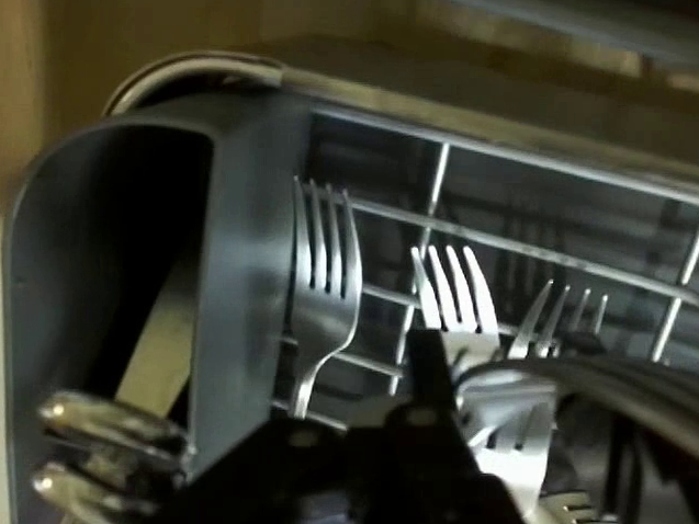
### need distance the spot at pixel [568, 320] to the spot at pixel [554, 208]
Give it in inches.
Roughly 1.7 inches in a straight line.

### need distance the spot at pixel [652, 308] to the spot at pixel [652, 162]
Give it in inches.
Roughly 4.2 inches in a straight line.

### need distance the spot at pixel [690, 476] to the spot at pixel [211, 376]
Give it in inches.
Roughly 4.8 inches in a straight line.

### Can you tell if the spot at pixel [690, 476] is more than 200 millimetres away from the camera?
no

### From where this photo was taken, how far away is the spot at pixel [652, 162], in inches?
Roughly 7.3 inches.

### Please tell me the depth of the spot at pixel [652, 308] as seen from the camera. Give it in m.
I'd say 0.278 metres.

